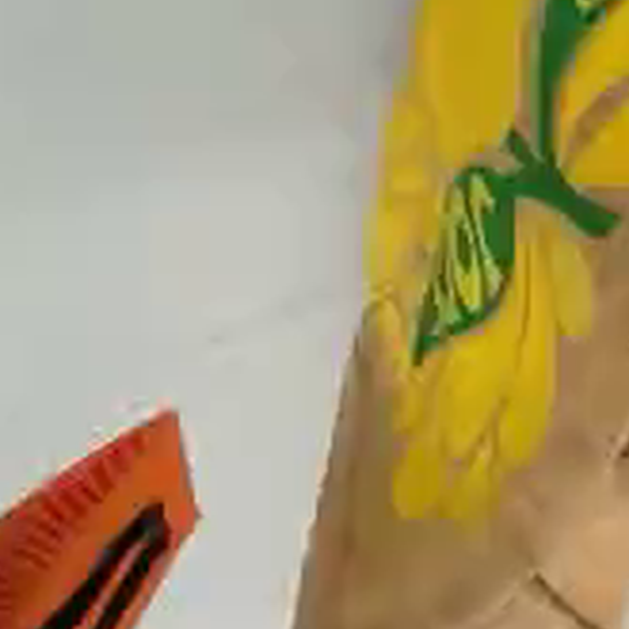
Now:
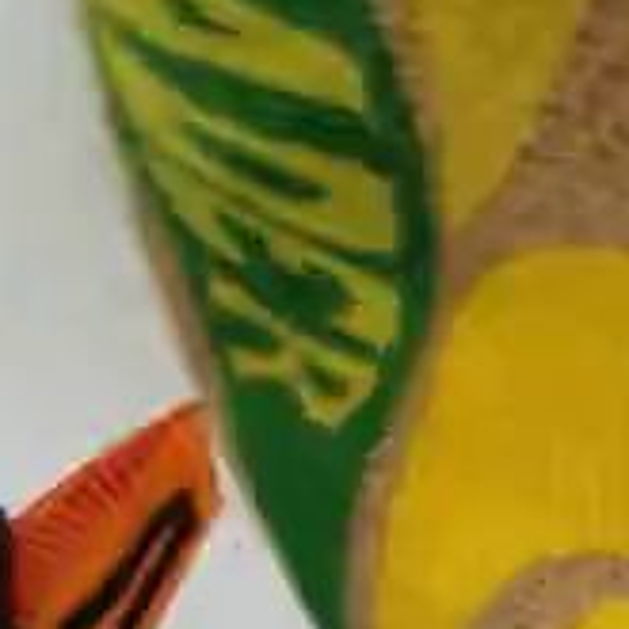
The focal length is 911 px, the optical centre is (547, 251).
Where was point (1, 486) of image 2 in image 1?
[98, 82]
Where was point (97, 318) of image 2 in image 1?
out of view
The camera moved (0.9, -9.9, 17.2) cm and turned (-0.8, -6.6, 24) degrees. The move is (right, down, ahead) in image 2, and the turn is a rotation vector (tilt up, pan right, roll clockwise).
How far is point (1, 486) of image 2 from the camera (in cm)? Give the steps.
In image 1: (98, 82)
Lens distortion: small
With the camera's turn undone = (98, 82) rotated by (0.8, 6.6, -24) degrees = (189, 245)
Parallax in y = 245 − 486 = -241 px
Pixels from centre = 245 − 251 = -6 px
Depth = (focal length × move down − pixels from centre × move ahead) ÷ parallax = (911 × (-9.9) − (-6) × 17.2) ÷ (-241) = (-9018.9 − (-103.2)) ÷ (-241) = -8915.7 ÷ (-241) = 37.0 cm
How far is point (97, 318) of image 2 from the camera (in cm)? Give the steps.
In image 1: out of view, so can't triangulate
Depth by eye ≈ 34.4 cm
